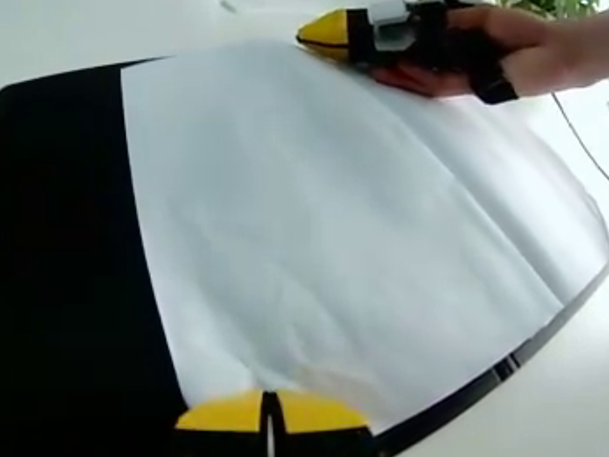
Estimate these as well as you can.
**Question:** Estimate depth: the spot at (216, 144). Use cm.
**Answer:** 20.8 centimetres.

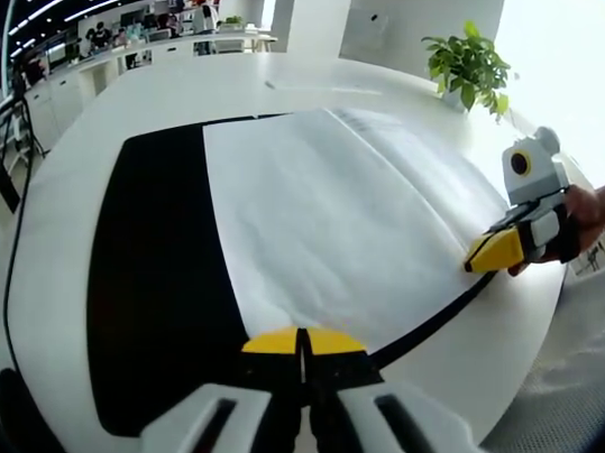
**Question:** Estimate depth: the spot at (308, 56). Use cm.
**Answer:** 80.8 centimetres.

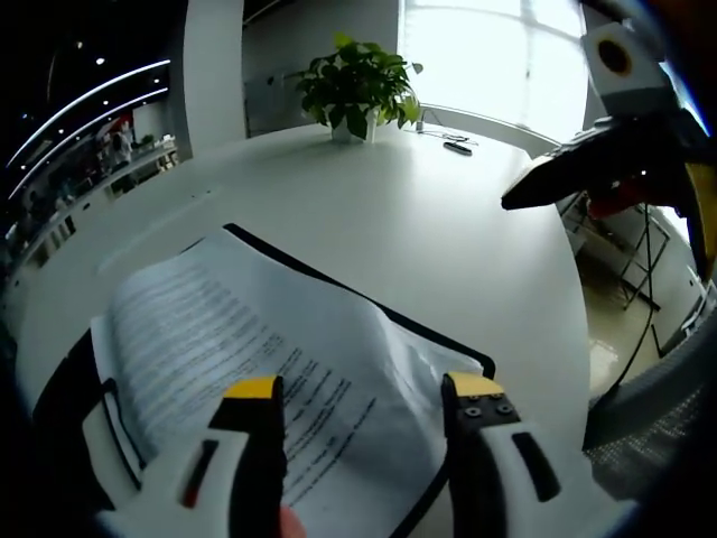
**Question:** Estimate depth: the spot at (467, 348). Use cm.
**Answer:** 14.5 centimetres.

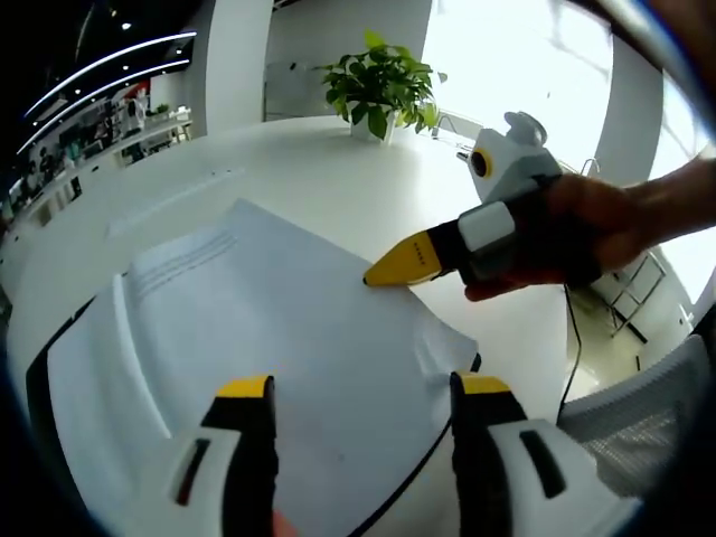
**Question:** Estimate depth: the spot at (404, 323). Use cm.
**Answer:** 16.3 centimetres.

